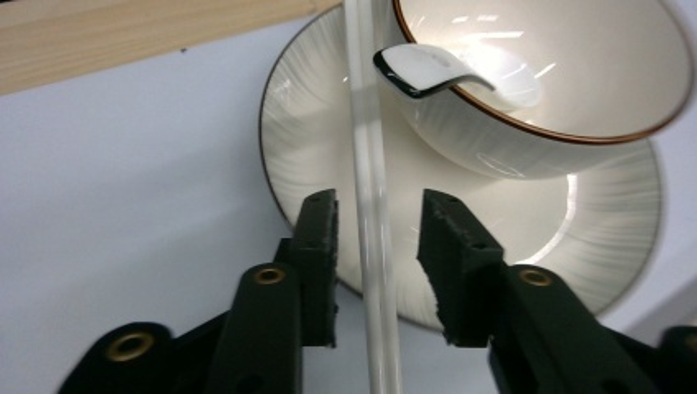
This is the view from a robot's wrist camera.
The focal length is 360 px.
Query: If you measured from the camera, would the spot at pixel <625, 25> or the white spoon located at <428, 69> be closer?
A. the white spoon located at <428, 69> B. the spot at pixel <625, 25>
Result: A
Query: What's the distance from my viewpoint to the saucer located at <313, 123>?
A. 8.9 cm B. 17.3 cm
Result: B
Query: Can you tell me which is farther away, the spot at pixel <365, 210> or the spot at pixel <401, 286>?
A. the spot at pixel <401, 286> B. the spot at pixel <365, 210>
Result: A
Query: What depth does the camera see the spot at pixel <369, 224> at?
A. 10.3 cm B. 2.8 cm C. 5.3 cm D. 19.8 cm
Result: A
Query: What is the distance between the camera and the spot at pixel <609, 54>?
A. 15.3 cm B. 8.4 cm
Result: A
